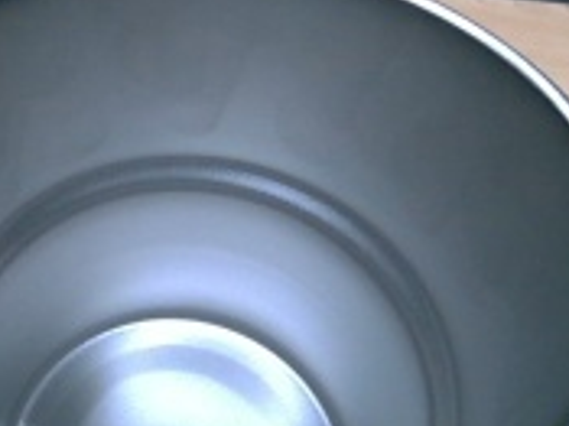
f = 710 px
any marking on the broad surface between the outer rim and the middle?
a curved, ring-shaped ridge or groove
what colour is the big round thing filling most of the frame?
dark grey
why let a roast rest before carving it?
Resting helps the meat hold on to its juices, so less runs out when you cut it.
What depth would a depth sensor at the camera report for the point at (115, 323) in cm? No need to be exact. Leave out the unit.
12
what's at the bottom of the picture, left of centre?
It's a shiny, silvery round piece, cut off by the bottom edge of the photo.
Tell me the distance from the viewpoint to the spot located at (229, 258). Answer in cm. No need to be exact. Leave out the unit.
12
